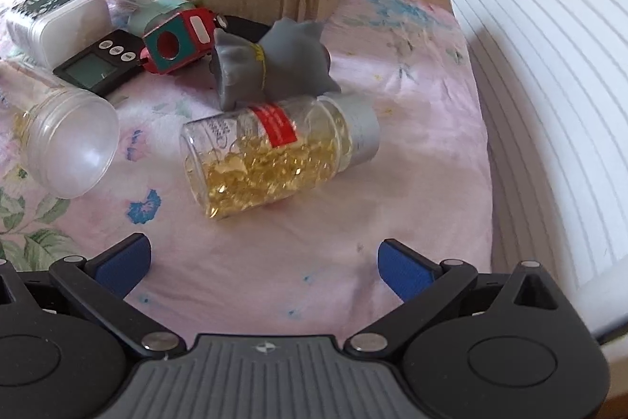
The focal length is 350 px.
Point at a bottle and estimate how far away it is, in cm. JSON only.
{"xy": [254, 156], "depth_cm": 14.4}
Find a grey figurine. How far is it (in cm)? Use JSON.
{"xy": [289, 63], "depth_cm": 19.4}
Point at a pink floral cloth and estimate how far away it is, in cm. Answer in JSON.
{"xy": [291, 265], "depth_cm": 15.2}
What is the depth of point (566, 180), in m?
0.260
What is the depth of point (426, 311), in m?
0.064
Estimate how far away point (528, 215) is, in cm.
31.3
